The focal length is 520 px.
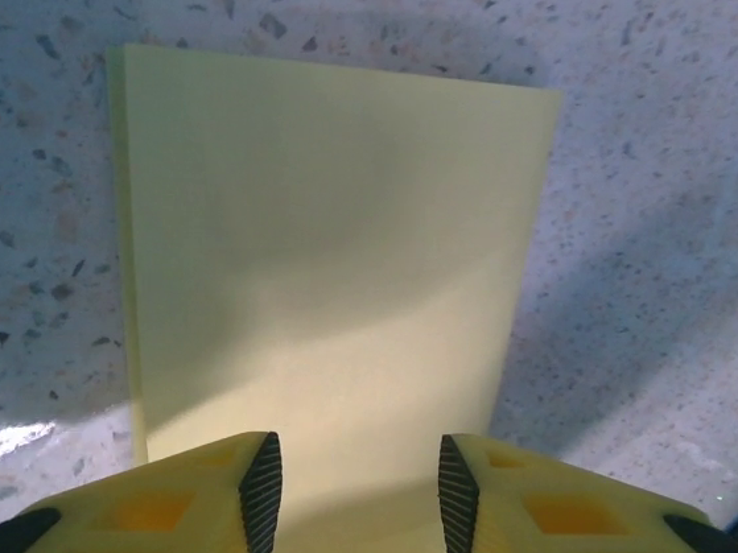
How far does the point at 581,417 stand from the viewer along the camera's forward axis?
0.194 meters

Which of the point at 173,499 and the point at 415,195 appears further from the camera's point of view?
the point at 415,195

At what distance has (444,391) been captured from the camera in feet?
0.484

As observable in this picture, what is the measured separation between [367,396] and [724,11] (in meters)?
0.153

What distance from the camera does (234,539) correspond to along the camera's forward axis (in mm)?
64

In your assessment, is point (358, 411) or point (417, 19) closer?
point (417, 19)

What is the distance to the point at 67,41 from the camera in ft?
0.244

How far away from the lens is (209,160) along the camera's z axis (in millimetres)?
91

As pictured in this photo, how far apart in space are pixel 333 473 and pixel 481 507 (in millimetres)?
77

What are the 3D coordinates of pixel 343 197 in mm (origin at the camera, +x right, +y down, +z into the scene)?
(-5, -17, 108)

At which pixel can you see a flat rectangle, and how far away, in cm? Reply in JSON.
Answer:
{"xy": [325, 243], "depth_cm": 11.0}

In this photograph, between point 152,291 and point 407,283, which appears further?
point 407,283

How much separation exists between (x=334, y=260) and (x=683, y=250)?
144 millimetres

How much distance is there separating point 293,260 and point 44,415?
0.055m

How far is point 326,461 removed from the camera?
5.24 inches

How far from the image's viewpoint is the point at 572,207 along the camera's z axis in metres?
0.148

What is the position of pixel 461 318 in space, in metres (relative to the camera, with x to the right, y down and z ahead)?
(0.025, 0.011, 0.140)

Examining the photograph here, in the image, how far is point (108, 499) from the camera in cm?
6.5
